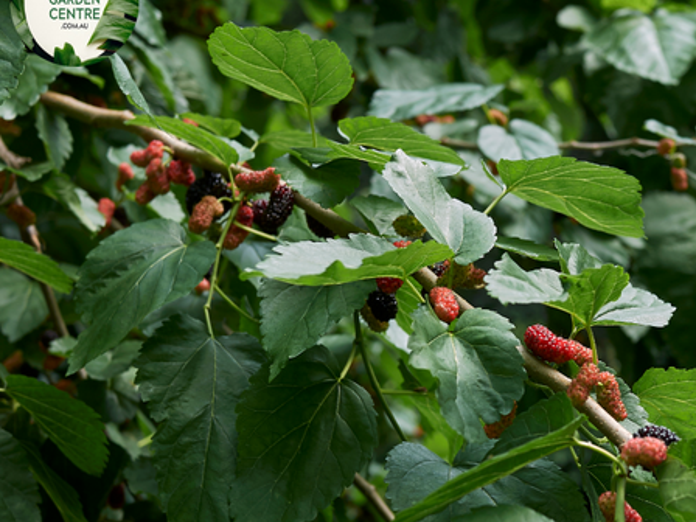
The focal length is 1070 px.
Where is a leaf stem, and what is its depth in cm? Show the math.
Position in the image: (373, 376)
Opposite edges: (353, 314), (401, 441)
Apparent span = sqrt((401 - 353)^2 + (441 - 314)^2) = 136 px
Real span: about 5.4 cm
Depth = focal length * real span / apparent span = 1070 * 5.4 / 136 = 42.5 cm
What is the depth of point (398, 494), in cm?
38.2
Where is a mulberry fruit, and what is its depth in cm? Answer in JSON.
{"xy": [631, 521], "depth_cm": 36.0}
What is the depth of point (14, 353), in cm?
62.4
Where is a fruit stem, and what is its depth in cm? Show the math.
Position in the image: (218, 261)
Opposite edges: (212, 339), (230, 173)
Apparent span = sqrt((230 - 212)^2 + (339 - 173)^2) = 167 px
Real span: about 6.9 cm
Depth = focal length * real span / apparent span = 1070 * 6.9 / 167 = 44.2 cm
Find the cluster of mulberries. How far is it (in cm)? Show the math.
Position in the image: (154, 173)
Opposite edges: (117, 174), (193, 171)
Apparent span = sqrt((193 - 117)^2 + (174 - 171)^2) = 76 px
Real span: about 3.5 cm
Depth = focal length * real span / apparent span = 1070 * 3.5 / 76 = 49.3 cm
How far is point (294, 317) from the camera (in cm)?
38.7
